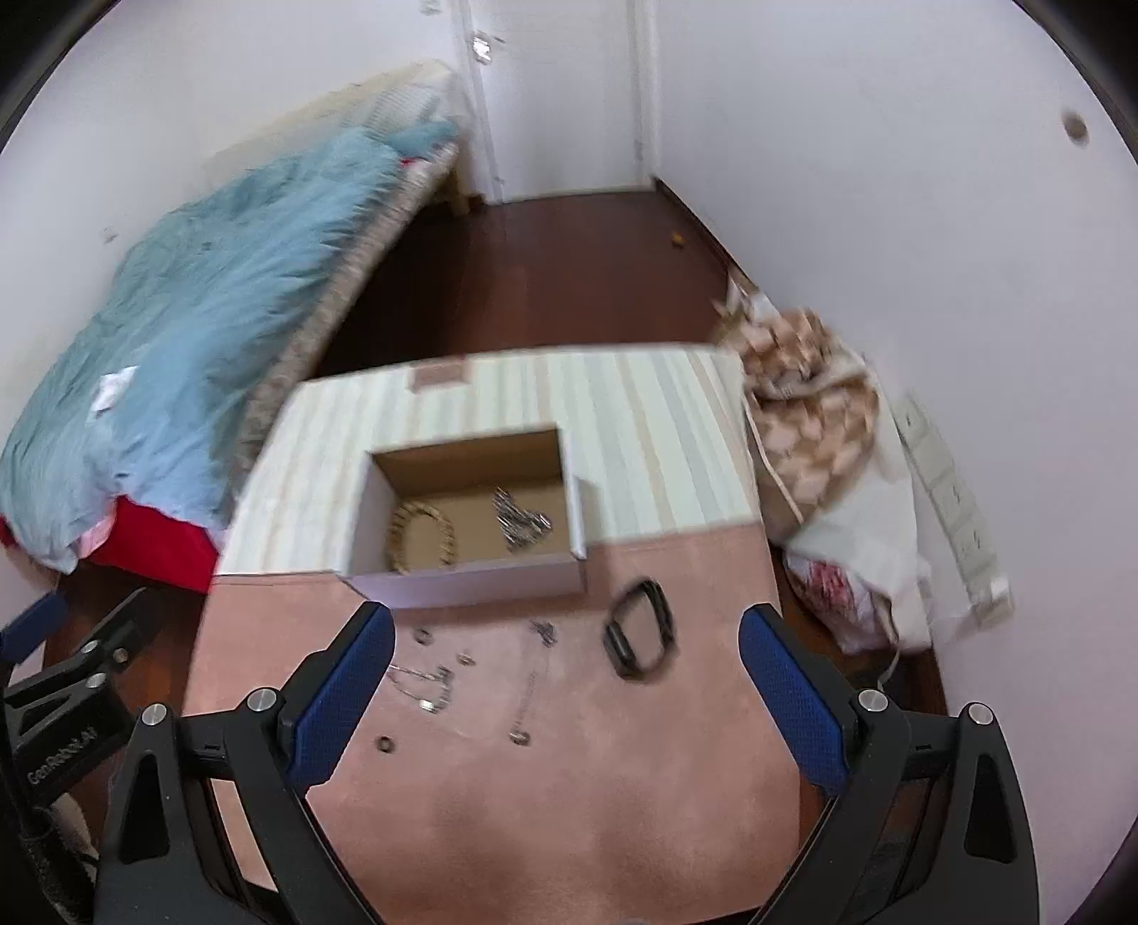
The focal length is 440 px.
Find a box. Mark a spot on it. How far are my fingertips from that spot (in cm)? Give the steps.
Where the fingertips would meet: at (569, 604), depth ≈ 12.9 cm
Box: at (456, 477), depth ≈ 39.0 cm
Ahead = object depth - fingertip depth = 39.0 - 12.9 = 26.1 cm
Right of the fingertips ≈ -10.0 cm
Down from the fingertips ≈ -4.3 cm
Total distance = √(ahead² + right² + down²) = √(26.1² + (-10.0)² + (-4.3)²) = 28.3 cm
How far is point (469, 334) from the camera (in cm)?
130.6
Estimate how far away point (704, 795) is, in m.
0.241
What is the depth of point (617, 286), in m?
1.409
